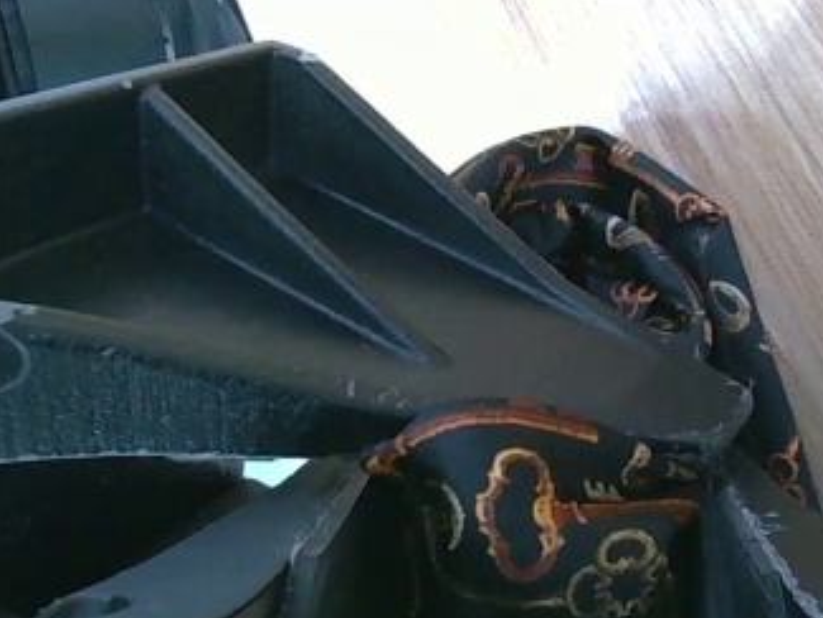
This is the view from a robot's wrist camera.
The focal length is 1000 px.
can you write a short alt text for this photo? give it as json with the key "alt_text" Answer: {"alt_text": "black gripper fingers around dark fabric printed with ornate keys, above a light wood-look surface"}
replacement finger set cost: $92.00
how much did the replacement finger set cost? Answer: the replacement finger set cost $92.00.
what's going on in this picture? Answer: a black robot gripper is holding a bunched-up piece of dark cloth with an orange and gold key pattern over a pale, wood-grained surface.
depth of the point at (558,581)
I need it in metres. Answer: 0.10
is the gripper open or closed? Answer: it looks mostly closed, with its fingers pinching some fabric.
